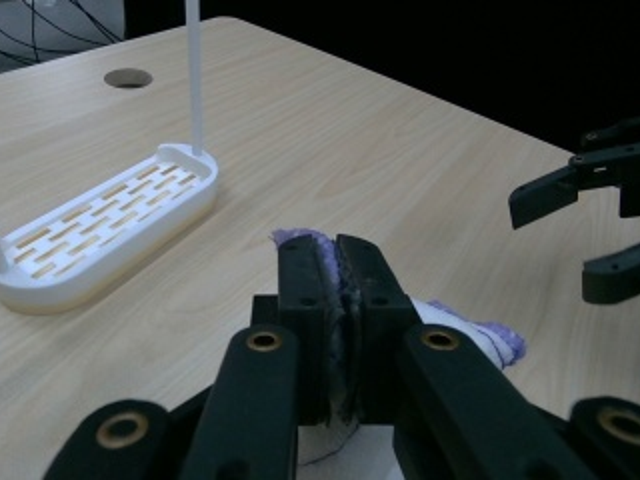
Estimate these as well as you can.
Measured from the camera, the rack at (101, 229) is 27 cm away.
In the depth comparison of the spot at (59, 153) and the spot at (427, 385), the closer one is the spot at (427, 385).
Measured from the camera, the spot at (593, 455) is 6 cm away.
The spot at (251, 289) is at a depth of 28 cm.
